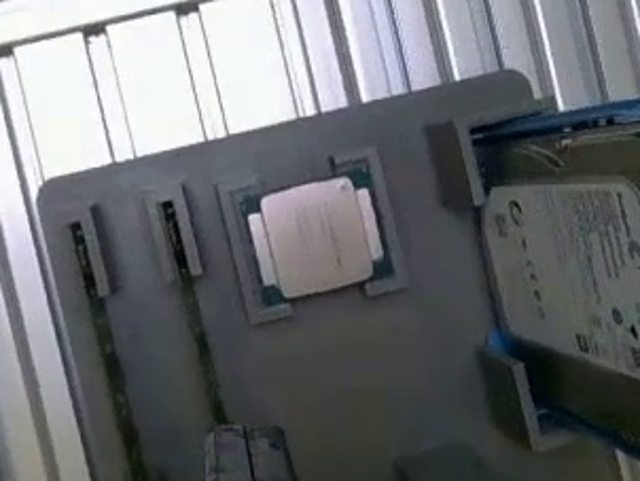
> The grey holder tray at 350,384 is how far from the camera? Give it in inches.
I'd estimate 13.8in.
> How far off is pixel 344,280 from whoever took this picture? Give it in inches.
The depth is 13.1in.
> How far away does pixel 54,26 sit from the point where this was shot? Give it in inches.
That's 13.0in.
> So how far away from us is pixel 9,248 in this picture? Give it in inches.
Depth: 13.1in.
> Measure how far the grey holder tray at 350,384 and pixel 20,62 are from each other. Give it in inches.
7.5in
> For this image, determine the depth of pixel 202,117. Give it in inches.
About 13.5in.
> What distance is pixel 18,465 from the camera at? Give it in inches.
I'd say 13.2in.
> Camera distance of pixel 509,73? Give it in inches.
Roughly 14.0in from the viewpoint.
